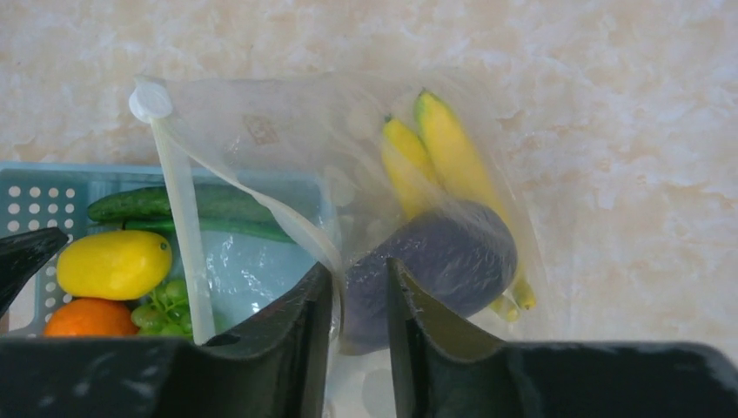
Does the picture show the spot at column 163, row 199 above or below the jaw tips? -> above
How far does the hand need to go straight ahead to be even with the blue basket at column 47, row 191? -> 15.5 cm
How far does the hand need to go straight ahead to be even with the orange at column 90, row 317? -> 6.2 cm
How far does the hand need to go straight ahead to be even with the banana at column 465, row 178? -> 13.0 cm
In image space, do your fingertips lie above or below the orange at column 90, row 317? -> above
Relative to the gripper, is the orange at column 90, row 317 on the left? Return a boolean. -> true
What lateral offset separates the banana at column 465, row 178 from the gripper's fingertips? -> 8.0 cm to the right
